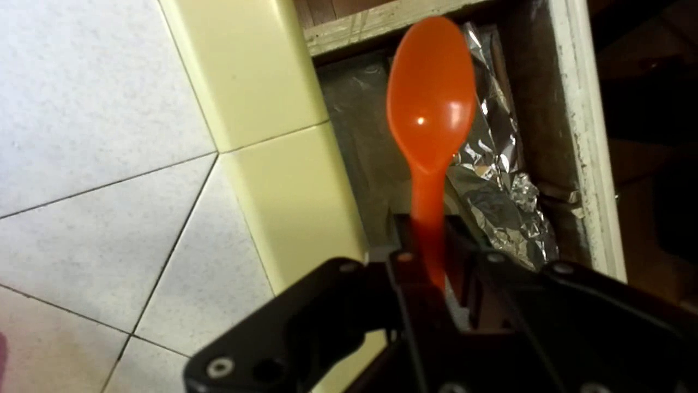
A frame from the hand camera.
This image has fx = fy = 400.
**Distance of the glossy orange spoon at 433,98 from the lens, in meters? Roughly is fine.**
About 0.15 m from the camera.

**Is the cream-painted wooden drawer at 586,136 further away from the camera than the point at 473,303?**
yes

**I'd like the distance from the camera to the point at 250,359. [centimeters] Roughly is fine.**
Around 8 cm.

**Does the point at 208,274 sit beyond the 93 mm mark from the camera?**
yes

